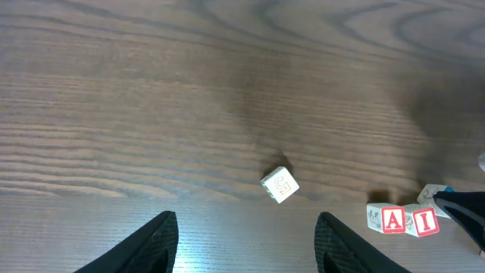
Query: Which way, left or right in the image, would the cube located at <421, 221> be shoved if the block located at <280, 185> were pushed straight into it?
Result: right
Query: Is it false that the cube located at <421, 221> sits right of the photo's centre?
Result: no
